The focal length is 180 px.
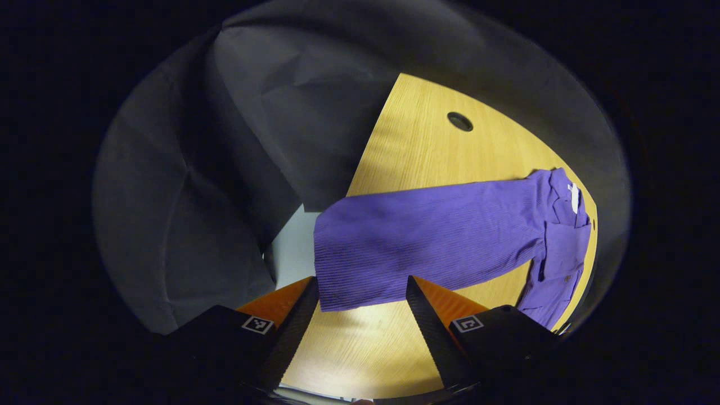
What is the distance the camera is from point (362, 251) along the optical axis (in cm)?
17.8

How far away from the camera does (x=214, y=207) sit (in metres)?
0.332

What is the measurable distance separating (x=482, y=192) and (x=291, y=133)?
1.610ft

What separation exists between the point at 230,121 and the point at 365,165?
1.451ft

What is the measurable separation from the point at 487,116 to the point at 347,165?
0.459 m

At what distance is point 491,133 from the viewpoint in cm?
26.5

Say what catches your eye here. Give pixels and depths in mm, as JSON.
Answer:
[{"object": "wooden table", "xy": [417, 152], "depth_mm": 226}]

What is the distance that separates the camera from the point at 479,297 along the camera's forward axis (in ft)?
0.536

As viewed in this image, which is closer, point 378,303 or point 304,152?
point 378,303

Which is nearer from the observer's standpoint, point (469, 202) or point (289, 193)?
point (469, 202)

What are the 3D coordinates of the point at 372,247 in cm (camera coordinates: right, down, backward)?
(1.4, 4.8, -18.0)

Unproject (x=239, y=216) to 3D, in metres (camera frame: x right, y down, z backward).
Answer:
(-0.364, 0.034, -0.466)

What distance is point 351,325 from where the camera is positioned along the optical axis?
15.1 cm

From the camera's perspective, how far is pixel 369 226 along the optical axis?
189 mm

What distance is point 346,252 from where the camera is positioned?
17.5cm

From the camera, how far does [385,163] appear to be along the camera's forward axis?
21.9 centimetres

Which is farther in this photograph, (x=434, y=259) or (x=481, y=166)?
(x=481, y=166)

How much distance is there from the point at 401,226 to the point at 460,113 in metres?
0.299
